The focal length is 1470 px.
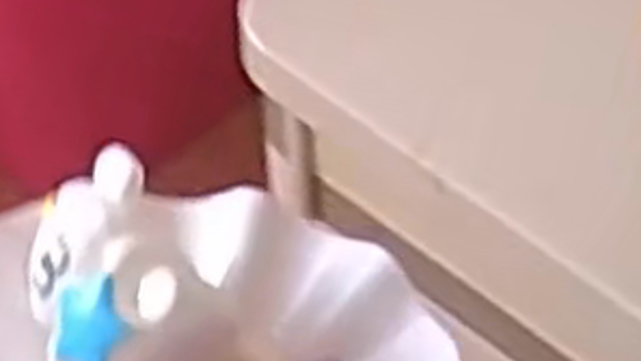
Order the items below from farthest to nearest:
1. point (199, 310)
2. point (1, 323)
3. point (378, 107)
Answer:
point (378, 107)
point (1, 323)
point (199, 310)

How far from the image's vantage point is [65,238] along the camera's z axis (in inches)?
17.00

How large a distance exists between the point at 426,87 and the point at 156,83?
0.393m

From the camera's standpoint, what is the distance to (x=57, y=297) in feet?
1.402

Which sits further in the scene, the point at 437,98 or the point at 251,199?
the point at 437,98

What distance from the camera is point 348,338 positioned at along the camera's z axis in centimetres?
44.7

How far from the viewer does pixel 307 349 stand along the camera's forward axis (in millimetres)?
449

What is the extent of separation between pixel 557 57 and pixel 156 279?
1.047ft

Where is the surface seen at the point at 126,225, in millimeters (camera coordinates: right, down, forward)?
(-55, 13, 423)

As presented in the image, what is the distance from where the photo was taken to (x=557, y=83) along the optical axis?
2.204ft

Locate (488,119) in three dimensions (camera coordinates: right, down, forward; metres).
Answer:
(0.076, -0.027, 0.663)

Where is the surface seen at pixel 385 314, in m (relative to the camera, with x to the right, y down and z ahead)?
(0.020, 0.041, 0.446)

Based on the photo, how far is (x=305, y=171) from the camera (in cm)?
68.6

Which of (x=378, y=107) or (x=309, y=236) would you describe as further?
(x=378, y=107)

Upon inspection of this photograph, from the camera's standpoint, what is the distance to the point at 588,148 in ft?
2.171

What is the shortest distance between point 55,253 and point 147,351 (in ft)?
0.143

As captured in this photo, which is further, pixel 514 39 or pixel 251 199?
pixel 514 39

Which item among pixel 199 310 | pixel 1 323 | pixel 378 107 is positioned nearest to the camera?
pixel 199 310

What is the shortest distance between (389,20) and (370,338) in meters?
0.253

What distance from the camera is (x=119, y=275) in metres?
0.414

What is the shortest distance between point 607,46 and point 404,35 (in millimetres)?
95

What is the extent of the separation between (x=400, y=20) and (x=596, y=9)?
0.093 metres

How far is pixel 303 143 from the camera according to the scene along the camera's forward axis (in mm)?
676
